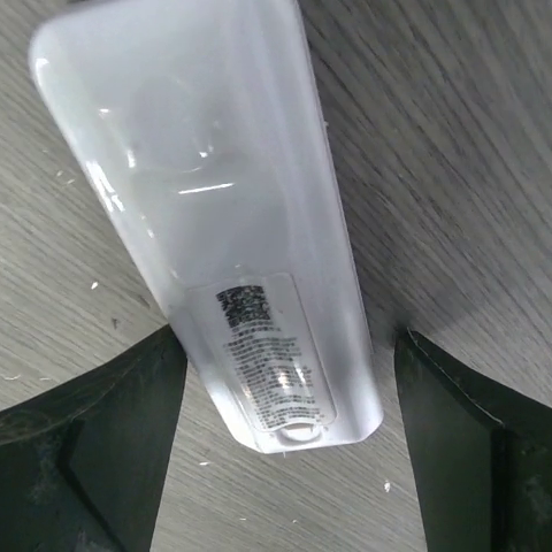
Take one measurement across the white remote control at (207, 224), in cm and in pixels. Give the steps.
Real size ~ 4.8 cm
Endpoints: (123, 243), (339, 196)
Size in pixels = sqrt((339 - 123)**2 + (243 - 196)**2) = 221 px
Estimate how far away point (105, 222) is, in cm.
12.5
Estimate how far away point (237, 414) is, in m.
0.141
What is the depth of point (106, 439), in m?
0.087
